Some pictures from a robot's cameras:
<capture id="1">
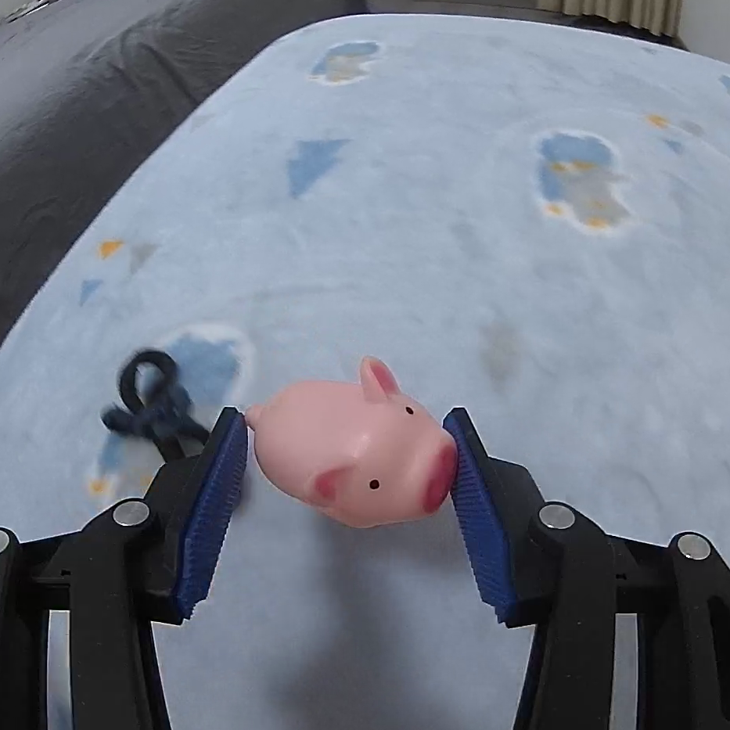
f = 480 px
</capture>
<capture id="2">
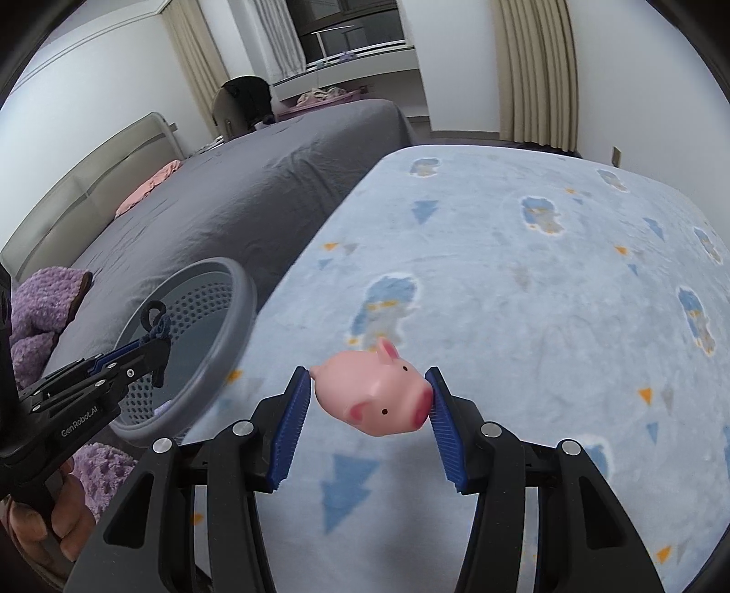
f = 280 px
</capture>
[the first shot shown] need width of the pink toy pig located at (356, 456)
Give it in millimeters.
To fit around the pink toy pig located at (356, 456), the fingers should spread 40 mm.

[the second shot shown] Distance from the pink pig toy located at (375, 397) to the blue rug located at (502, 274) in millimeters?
Between the blue rug located at (502, 274) and the pink pig toy located at (375, 397), the distance is 191 mm.

